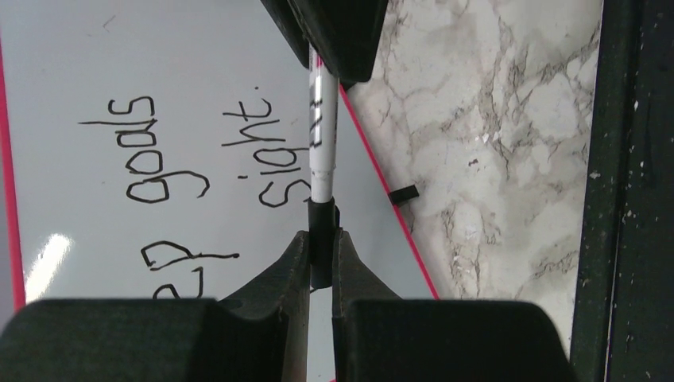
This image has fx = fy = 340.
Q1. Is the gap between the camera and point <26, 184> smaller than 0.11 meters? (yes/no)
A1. No

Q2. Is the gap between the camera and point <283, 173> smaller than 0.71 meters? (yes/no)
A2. Yes

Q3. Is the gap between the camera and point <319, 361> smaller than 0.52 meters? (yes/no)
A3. Yes

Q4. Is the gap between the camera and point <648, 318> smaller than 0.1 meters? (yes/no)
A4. No

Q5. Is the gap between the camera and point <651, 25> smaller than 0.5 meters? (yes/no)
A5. Yes

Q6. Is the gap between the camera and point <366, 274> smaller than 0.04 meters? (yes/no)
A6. No

